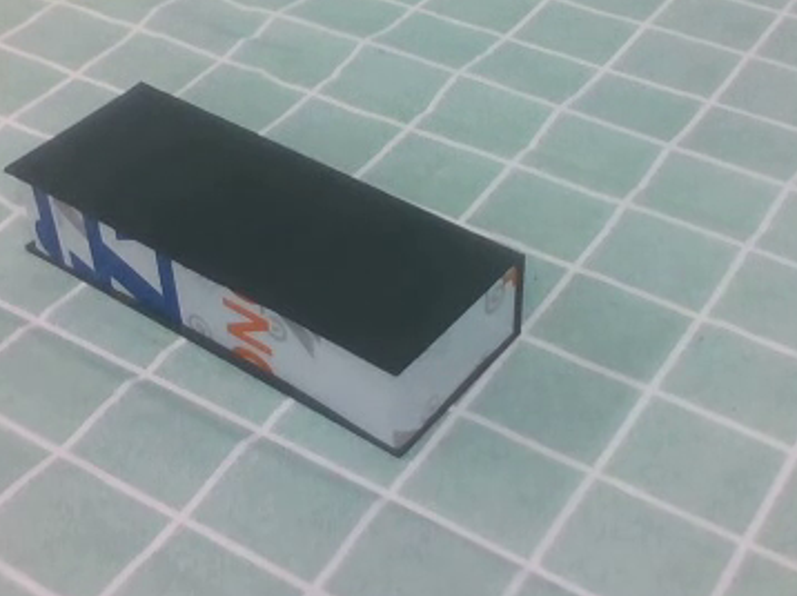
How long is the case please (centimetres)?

The object referred to as the case is roughly 17.5 cm long.

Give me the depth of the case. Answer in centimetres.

The z-distance from the camera to the case is 43.2 cm.

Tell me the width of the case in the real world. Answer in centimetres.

The estimated width of the case is 7.5 cm.

